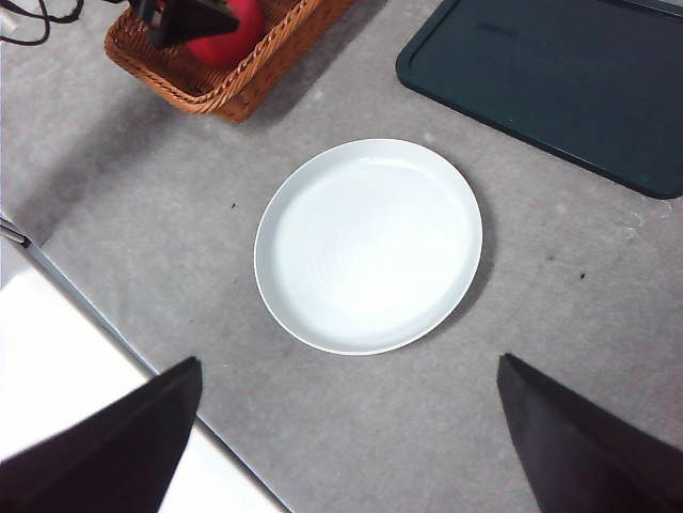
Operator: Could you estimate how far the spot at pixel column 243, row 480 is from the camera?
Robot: ~0.353 m
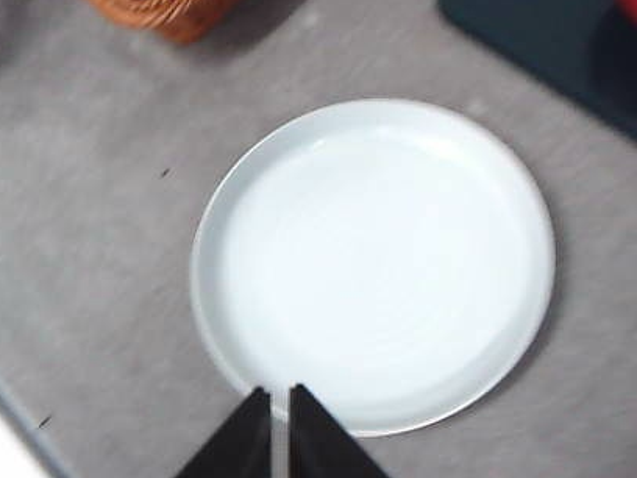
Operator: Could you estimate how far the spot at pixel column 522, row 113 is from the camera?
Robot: ~0.406 m
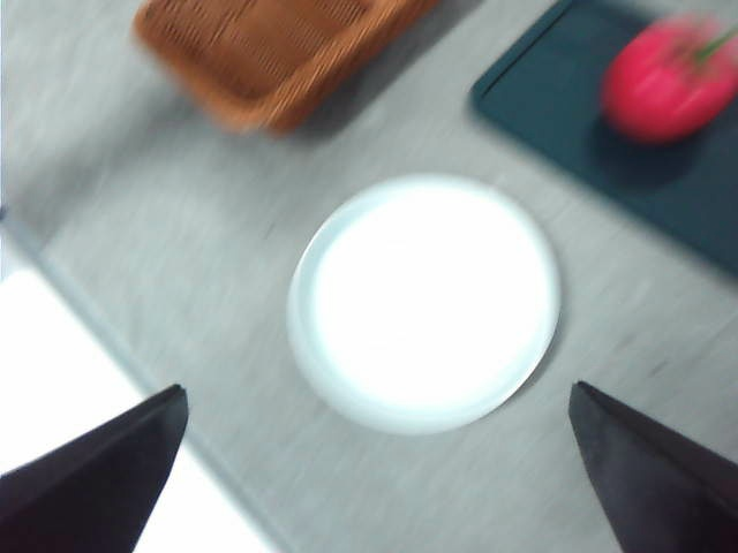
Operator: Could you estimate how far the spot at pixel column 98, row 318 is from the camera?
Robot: ~0.432 m
